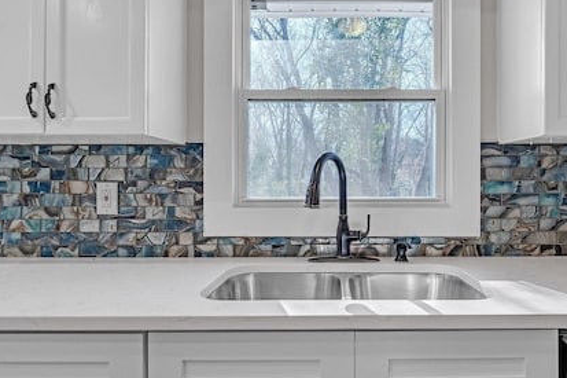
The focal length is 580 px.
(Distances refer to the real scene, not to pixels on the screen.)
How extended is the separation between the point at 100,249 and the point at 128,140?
1.48 ft

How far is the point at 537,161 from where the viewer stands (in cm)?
200

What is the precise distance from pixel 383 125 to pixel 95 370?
4.18ft

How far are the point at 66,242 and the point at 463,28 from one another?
1.61m

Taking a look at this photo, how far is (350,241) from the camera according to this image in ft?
6.49

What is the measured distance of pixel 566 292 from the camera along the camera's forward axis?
145 cm

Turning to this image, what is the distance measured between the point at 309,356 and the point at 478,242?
988 mm

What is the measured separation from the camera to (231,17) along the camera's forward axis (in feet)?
6.79

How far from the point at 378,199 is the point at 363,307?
0.80 meters

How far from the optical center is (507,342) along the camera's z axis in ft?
4.18

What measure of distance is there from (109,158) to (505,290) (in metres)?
1.41

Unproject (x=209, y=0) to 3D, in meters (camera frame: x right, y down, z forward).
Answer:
(-0.26, -0.67, 2.06)

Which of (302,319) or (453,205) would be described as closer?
(302,319)

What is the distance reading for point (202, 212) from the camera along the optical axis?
82.8 inches

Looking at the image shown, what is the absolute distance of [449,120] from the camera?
2034 millimetres

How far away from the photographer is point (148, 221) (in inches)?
83.2

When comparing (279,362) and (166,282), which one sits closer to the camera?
(279,362)

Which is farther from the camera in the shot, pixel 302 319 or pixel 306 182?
pixel 306 182

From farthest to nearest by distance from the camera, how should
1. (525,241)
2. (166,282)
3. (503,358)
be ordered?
(525,241) → (166,282) → (503,358)

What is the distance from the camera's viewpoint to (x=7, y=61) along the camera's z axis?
174 cm

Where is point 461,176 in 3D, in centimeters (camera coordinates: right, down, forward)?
(64, -4, 201)

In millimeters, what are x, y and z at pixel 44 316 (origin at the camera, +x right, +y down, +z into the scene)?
(-521, 279, 1331)

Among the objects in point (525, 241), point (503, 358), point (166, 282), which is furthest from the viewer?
point (525, 241)
